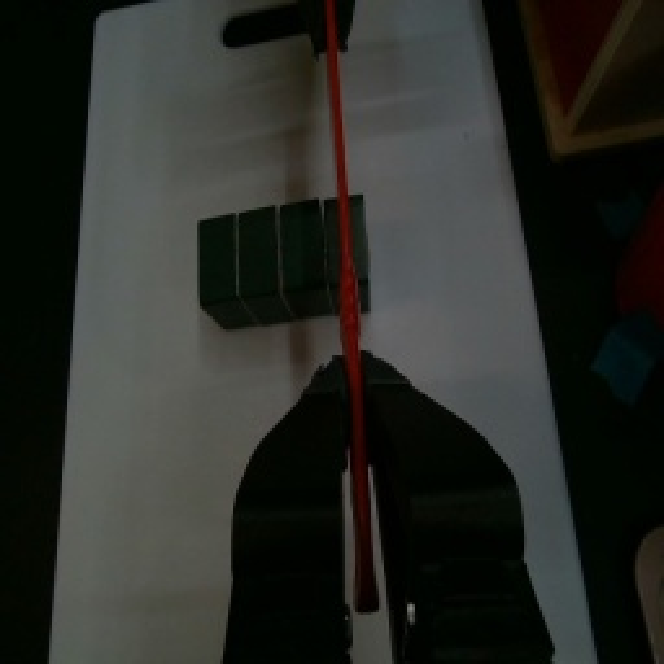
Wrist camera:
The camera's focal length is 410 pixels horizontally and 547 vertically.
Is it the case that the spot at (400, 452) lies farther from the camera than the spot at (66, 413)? No
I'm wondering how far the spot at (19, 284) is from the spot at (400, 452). 10.7 inches
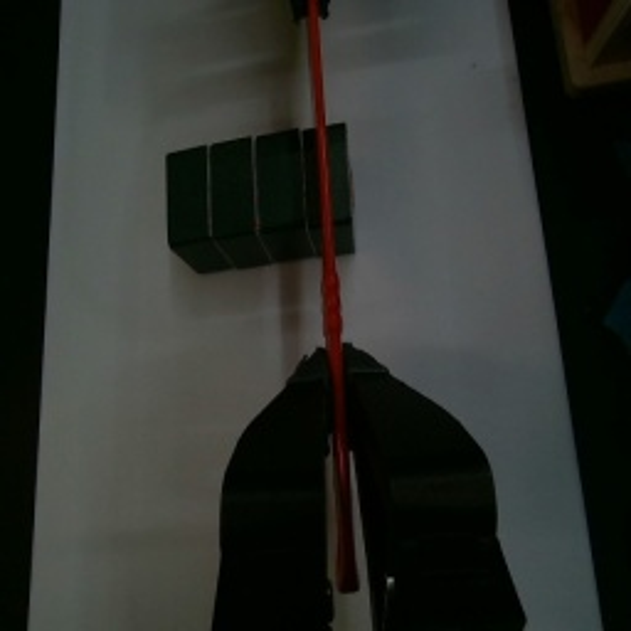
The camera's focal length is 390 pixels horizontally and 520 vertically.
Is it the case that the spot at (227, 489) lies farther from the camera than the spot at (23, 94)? No
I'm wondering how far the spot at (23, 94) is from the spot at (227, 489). 10.2 inches
